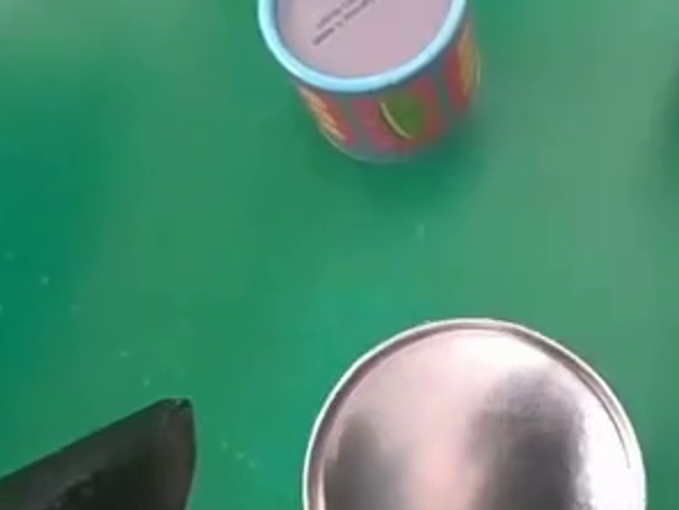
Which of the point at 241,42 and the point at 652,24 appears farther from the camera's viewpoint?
the point at 241,42

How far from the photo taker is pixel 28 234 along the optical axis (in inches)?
11.63

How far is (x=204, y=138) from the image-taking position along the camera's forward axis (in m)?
0.288

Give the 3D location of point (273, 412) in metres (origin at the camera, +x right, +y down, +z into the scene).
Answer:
(-0.022, 0.054, 0.254)

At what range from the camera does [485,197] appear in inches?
10.03

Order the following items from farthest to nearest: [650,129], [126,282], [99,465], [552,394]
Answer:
[126,282], [650,129], [552,394], [99,465]

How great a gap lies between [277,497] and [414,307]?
0.258 ft

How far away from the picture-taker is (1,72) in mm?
319

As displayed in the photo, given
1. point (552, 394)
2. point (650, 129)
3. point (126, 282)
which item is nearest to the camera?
point (552, 394)

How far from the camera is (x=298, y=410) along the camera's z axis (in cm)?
25.2

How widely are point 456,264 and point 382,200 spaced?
3.5cm

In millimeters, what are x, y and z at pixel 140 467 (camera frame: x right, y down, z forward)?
(-24, 26, 89)

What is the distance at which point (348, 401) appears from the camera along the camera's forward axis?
157 mm

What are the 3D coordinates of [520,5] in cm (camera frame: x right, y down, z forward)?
(6.6, -9.1, 27.1)

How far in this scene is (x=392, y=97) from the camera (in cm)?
22.2

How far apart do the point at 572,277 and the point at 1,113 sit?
9.23 inches

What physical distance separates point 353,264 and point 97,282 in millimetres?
98

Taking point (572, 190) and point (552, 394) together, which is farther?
point (572, 190)

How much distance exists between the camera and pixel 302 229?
0.269 metres

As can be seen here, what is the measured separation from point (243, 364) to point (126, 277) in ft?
0.188

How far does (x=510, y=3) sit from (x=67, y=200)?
183mm

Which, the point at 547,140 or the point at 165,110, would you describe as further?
the point at 165,110

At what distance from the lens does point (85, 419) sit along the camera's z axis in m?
0.270
